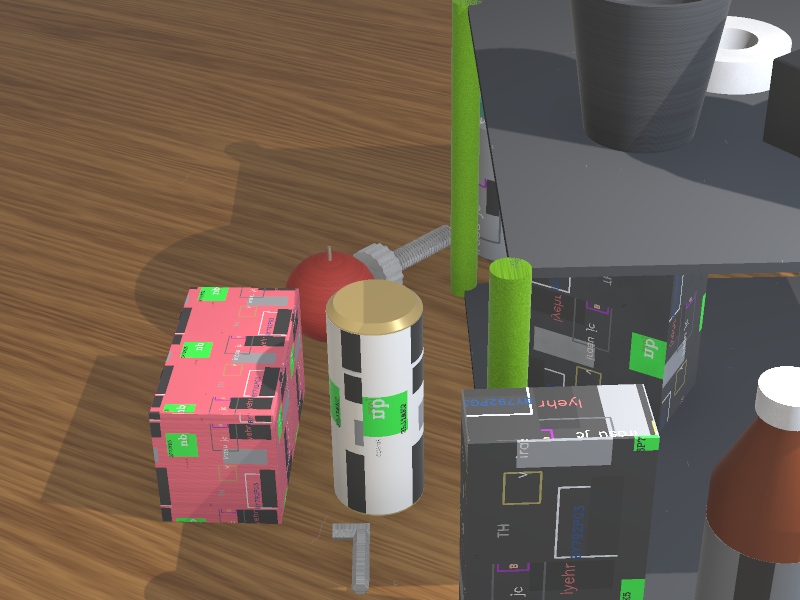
**What's the range from the camera to the can at x=376, y=396?**
79.4 centimetres

**Next, the distance between the hex key at x=359, y=552 and the box at x=229, y=406.**
10.8 centimetres

**How much farther off is the bolt at x=403, y=256 than the box at x=229, y=406?**
24.2 centimetres

**Give me the depth of the hex key at x=359, y=552.**
80.8 centimetres

**How far away does the spot at pixel x=566, y=415 sit from the point where this was shot?**
62.9 centimetres

**What's the z-distance of the spot at pixel x=13, y=158 from the camera?**
124.0 centimetres

